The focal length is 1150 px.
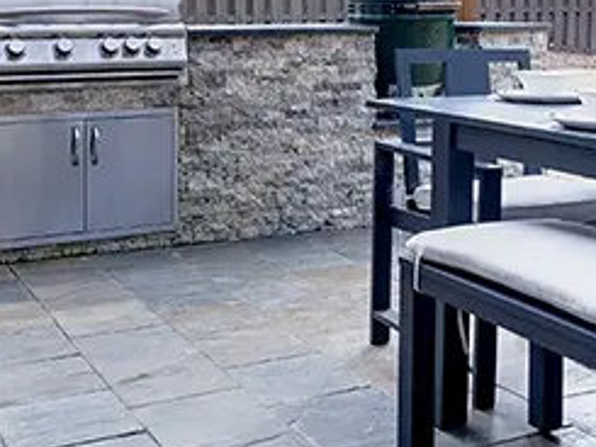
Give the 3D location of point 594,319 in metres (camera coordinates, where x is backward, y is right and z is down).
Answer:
(-2.03, 0.53, 0.17)

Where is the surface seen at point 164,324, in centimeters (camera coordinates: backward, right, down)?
(-388, -44, 33)

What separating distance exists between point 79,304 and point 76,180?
32.3 inches

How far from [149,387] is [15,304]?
1101 millimetres

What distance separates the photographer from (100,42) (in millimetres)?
4660

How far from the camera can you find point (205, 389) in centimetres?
321

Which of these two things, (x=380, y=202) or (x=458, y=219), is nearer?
(x=458, y=219)

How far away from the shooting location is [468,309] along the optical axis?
2.41 metres

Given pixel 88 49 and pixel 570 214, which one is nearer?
pixel 570 214

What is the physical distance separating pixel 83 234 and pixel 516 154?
2661 millimetres

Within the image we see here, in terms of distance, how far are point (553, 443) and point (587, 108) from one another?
2.73 feet

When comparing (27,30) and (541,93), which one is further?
(27,30)

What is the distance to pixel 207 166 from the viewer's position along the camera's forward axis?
16.9ft

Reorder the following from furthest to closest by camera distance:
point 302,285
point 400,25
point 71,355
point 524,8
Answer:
1. point 524,8
2. point 400,25
3. point 302,285
4. point 71,355

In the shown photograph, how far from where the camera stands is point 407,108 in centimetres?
297

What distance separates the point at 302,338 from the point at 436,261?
123 centimetres

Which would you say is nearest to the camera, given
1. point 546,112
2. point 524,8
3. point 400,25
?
point 546,112

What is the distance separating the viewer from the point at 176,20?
4894mm

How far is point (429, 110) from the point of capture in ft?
9.30

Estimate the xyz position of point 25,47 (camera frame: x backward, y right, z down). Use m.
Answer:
(-4.54, -1.07, -0.69)

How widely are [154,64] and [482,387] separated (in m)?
2.36

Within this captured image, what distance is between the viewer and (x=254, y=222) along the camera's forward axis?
5.28 m

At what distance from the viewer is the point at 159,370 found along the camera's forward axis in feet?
11.1
